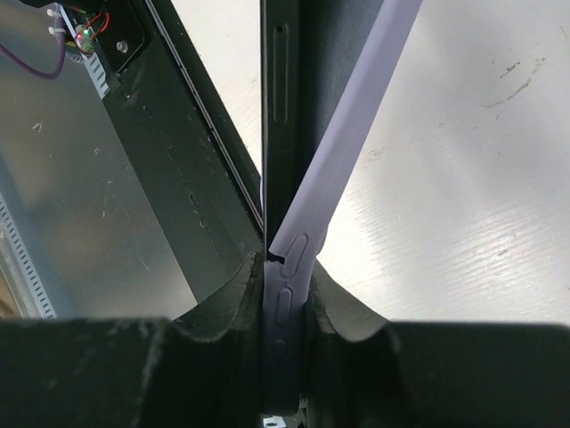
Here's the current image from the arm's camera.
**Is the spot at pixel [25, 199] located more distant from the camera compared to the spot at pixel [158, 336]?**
Yes

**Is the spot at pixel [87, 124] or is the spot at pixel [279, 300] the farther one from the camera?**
The spot at pixel [87, 124], I'd say.

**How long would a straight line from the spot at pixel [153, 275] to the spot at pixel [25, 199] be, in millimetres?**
305 mm

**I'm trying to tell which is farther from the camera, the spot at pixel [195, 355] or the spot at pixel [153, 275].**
Looks like the spot at pixel [153, 275].

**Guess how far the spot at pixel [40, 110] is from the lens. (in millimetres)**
Approximately 516 mm.

